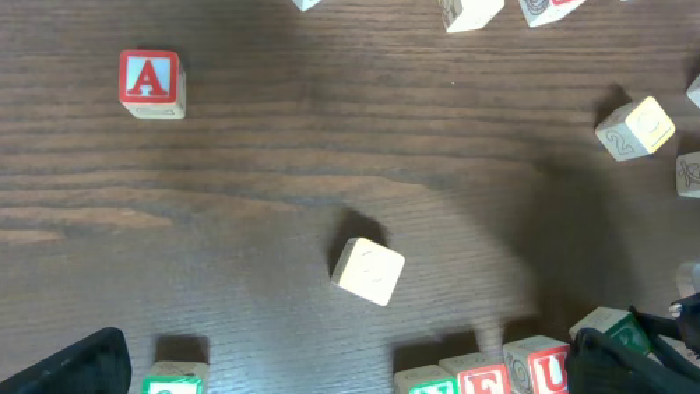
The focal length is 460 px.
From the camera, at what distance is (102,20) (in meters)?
0.27

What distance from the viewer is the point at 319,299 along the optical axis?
0.28 metres

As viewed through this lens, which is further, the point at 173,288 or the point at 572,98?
the point at 572,98

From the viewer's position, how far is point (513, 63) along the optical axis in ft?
1.06

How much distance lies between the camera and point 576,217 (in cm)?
31.9

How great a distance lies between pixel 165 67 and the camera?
240 millimetres

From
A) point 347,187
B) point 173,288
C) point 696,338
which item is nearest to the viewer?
point 696,338

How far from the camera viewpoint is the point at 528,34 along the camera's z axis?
328mm

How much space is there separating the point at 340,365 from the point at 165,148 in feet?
0.55

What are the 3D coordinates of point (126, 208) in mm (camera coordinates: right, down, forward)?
(-131, 7, 262)

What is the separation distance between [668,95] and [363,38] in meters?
0.24

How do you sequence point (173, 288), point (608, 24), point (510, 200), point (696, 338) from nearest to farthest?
point (696, 338)
point (173, 288)
point (510, 200)
point (608, 24)

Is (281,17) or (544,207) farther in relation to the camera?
(544,207)

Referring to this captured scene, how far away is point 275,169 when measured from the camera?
0.28m

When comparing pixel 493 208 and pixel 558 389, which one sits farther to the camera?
pixel 493 208

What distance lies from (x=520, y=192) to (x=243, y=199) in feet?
0.61

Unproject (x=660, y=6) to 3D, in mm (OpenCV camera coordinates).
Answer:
(242, -149, 354)

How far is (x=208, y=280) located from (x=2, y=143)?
0.462ft

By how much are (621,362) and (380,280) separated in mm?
184

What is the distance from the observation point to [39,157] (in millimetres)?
256

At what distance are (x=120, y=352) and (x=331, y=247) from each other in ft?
0.63

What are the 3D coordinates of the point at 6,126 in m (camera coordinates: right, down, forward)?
(-0.197, -0.041, 0.255)

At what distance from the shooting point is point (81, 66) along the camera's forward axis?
26.6 centimetres
